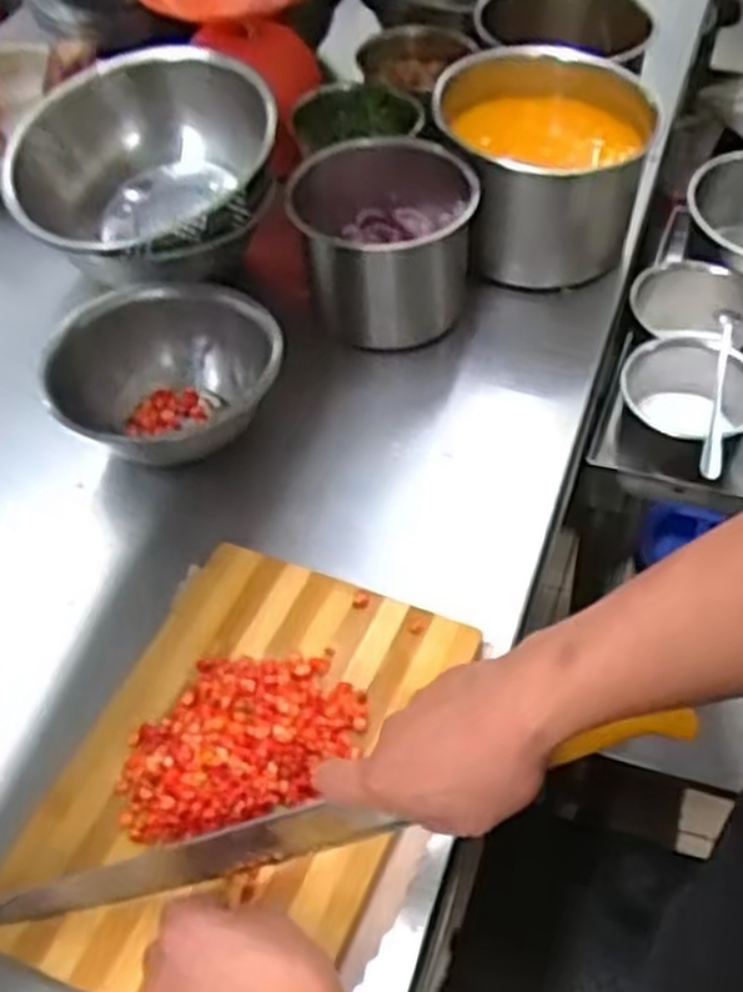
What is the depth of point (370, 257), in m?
0.759
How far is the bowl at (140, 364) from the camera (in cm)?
72.0
